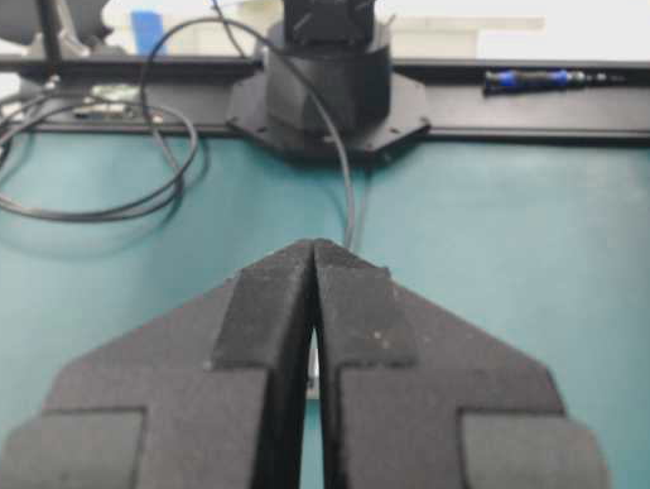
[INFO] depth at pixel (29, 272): 64.7 cm
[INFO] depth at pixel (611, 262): 65.7 cm
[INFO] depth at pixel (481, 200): 73.9 cm
